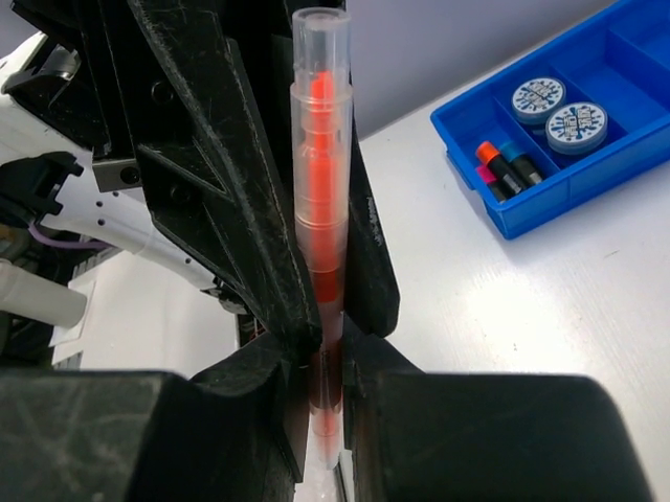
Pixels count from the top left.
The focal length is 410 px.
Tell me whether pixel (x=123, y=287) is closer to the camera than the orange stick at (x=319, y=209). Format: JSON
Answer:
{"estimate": false}
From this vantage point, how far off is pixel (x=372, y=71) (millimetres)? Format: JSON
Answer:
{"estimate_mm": 685}
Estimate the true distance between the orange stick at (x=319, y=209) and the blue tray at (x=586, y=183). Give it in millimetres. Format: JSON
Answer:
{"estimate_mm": 483}
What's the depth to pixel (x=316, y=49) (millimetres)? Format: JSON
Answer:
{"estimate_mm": 70}
